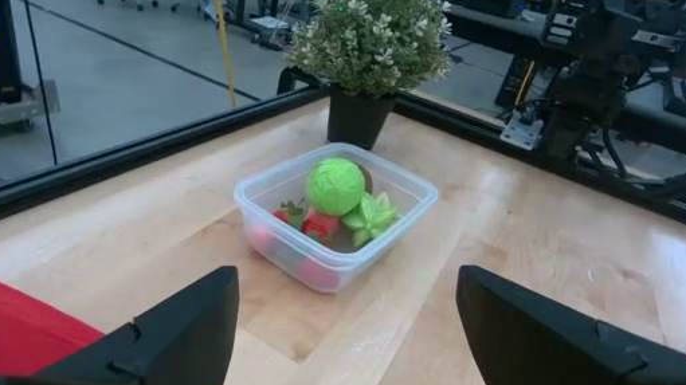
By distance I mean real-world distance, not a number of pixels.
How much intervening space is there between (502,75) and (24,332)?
4.817 m

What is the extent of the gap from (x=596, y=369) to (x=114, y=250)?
1.073 feet

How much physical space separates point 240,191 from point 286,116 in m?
0.319

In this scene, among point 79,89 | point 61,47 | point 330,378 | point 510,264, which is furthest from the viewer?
point 61,47

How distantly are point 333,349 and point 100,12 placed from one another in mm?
4397

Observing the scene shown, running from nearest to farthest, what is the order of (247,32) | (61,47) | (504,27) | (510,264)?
(510,264) < (504,27) < (61,47) < (247,32)

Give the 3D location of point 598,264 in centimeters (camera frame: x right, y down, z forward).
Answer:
(26.4, 7.6, 46.6)

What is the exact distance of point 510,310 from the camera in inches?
3.33

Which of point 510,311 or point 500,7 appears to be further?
point 500,7

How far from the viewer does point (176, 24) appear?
392.2 centimetres

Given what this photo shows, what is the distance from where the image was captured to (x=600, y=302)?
0.407 metres

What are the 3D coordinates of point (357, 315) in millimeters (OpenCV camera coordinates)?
(10, 91, 318)

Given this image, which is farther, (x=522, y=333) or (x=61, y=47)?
(x=61, y=47)

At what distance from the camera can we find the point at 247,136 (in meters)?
0.538

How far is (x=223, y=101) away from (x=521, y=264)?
256.1cm

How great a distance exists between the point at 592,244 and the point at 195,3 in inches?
182.67

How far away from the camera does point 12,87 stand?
181.0 centimetres

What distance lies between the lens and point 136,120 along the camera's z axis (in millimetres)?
2231

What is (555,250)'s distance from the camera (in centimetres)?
47.2

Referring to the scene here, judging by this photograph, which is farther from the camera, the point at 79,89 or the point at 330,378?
the point at 79,89

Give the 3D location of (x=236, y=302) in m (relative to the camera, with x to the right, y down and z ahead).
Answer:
(-0.026, 0.027, 0.102)

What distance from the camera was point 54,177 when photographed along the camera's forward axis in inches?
13.53

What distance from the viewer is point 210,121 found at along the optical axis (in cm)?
50.6
